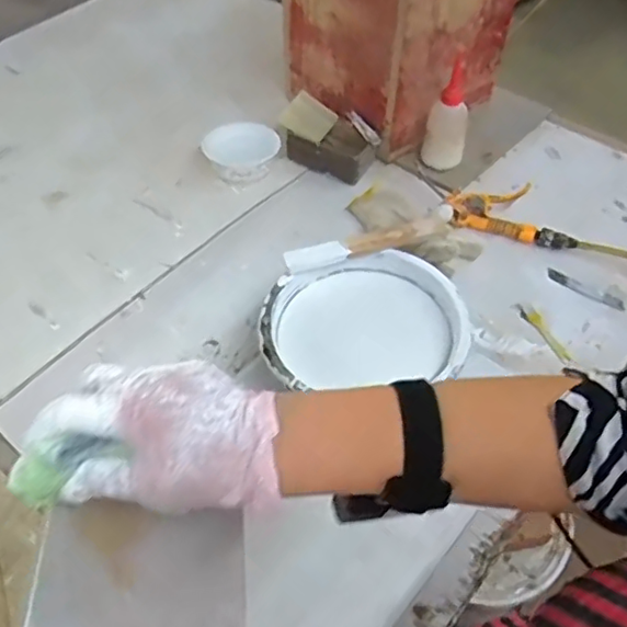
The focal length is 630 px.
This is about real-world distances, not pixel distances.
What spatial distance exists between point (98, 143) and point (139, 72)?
0.605ft

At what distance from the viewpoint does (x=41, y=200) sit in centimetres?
94.4

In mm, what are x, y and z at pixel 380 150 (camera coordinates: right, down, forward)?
(103, -249, 971)

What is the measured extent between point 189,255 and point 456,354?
15.60 inches

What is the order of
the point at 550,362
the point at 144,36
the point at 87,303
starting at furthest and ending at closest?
1. the point at 144,36
2. the point at 87,303
3. the point at 550,362

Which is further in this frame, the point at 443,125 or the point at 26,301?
the point at 443,125

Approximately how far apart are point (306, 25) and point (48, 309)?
22.27 inches

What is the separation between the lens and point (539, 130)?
103.8 centimetres

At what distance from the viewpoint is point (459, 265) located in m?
0.82

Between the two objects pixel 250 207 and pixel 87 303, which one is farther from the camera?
pixel 250 207

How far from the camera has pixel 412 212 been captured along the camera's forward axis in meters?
0.88

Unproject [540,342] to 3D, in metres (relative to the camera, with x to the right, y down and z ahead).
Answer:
(0.272, 0.035, 0.759)

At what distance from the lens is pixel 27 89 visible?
43.37 inches

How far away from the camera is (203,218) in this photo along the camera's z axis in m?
0.91

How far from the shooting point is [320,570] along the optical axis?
1.911 ft

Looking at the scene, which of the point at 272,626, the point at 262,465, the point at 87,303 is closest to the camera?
the point at 262,465

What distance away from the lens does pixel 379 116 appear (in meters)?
0.95

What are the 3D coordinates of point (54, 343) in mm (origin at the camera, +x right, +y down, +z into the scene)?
(-315, 37, 772)

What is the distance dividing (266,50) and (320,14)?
0.20m

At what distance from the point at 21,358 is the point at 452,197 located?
60.8 centimetres

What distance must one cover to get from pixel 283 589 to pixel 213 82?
0.83 meters

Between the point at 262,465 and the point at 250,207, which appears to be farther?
the point at 250,207

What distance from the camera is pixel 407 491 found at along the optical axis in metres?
0.35
